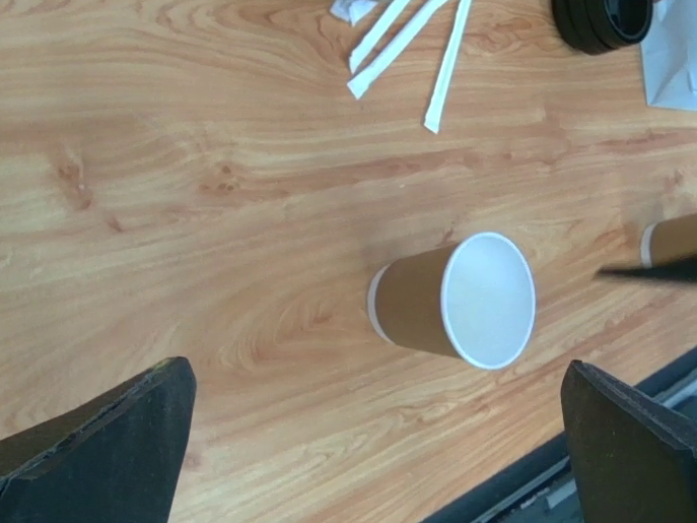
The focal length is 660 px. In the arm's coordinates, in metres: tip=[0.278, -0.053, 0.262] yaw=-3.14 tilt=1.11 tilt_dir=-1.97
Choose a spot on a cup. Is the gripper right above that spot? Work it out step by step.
Cup: at (436, 298)
Going straight down, the gripper lands at: (75, 364)
Gap right in the image ≈ 0.185 m
Gap up in the image ≈ 0.043 m
Image right, in the arm's axes = (cos(yaw), sin(yaw)) = (cos(-3.14), sin(-3.14)) = (-1.000, -0.002)
Image up, in the arm's axes = (-sin(yaw), cos(yaw)) = (0.002, -1.000)
Move = gap right * image right + gap up * image up = 0.185 * (-1.000, -0.002) + 0.043 * (0.002, -1.000) = (-0.185, -0.043) m
New position = tip + move = (0.278, -0.053) + (-0.185, -0.043) = (0.093, -0.096) m
Length of the move = sqrt((-0.185)^2 + (-0.043)^2) = 0.190 m
Lined up (within 0.02 m)? 0.190 >= 0.02, so no
